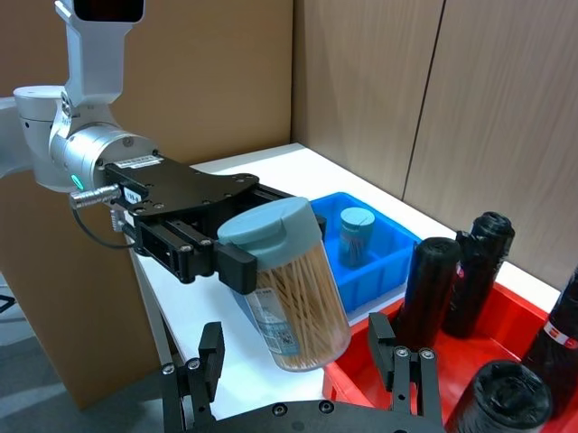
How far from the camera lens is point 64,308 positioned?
0.80 meters

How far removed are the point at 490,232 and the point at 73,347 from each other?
94.3cm

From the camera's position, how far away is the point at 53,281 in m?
0.76

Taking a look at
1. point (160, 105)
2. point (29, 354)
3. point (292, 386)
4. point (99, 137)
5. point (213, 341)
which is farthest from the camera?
point (29, 354)

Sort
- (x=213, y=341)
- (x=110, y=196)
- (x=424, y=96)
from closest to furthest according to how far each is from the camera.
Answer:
(x=213, y=341) < (x=110, y=196) < (x=424, y=96)

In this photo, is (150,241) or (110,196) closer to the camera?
(150,241)

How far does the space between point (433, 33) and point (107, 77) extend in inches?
20.09

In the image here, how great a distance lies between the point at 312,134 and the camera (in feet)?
2.94

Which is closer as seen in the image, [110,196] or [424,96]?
[110,196]

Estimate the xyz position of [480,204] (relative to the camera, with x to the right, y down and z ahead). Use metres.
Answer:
(0.315, -0.021, 0.578)

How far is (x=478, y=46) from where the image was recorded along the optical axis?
50.8 centimetres

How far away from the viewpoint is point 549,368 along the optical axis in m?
0.34

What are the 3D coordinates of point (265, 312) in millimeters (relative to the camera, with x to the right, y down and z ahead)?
(-10, 46, 172)

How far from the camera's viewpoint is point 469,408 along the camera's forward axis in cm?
21.4

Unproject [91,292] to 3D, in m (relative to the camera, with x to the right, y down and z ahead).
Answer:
(-0.455, 0.177, 0.821)

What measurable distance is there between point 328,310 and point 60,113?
25.1 centimetres

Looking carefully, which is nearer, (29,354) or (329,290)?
(329,290)

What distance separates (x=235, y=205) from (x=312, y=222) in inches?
2.45

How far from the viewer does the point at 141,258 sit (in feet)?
1.80

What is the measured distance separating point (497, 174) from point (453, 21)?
0.24 metres

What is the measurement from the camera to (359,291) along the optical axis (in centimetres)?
45.2

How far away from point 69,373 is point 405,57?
1060mm

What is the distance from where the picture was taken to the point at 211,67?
757 millimetres
